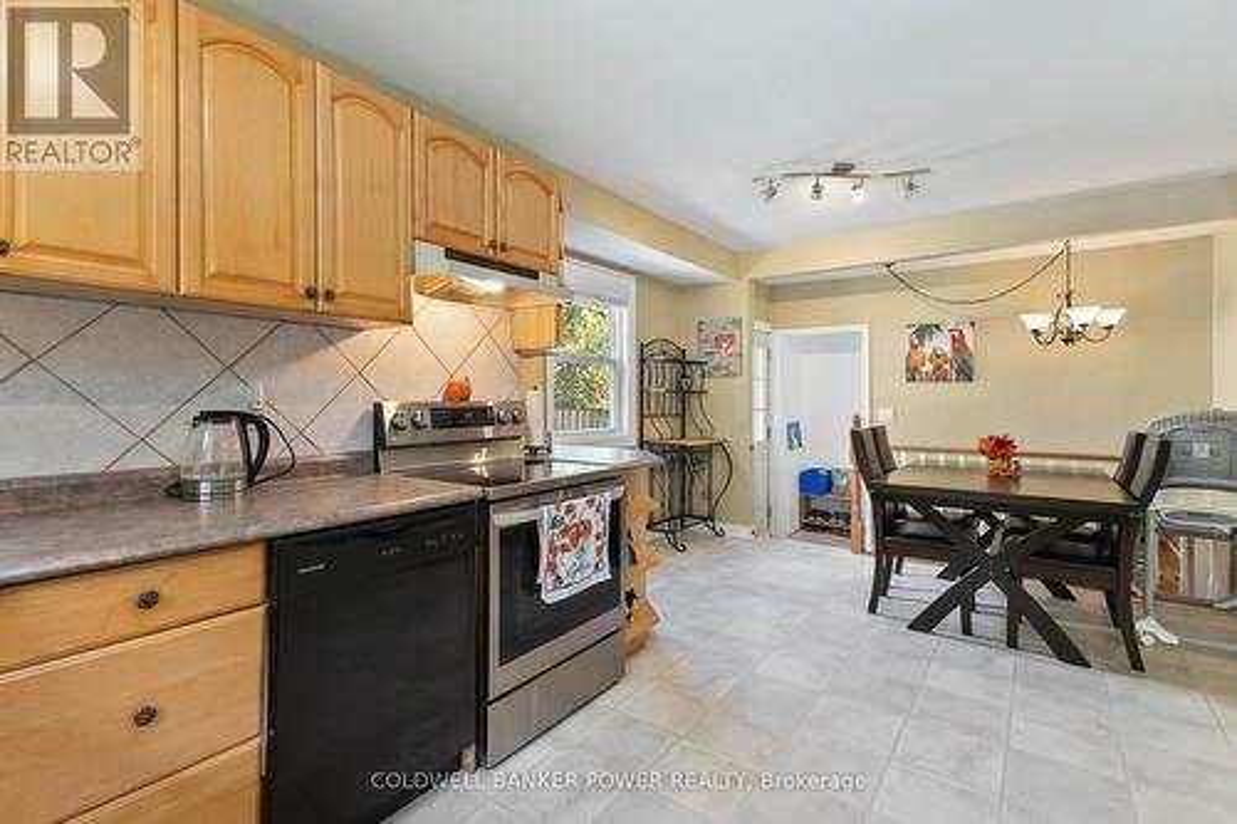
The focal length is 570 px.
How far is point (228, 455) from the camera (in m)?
1.672
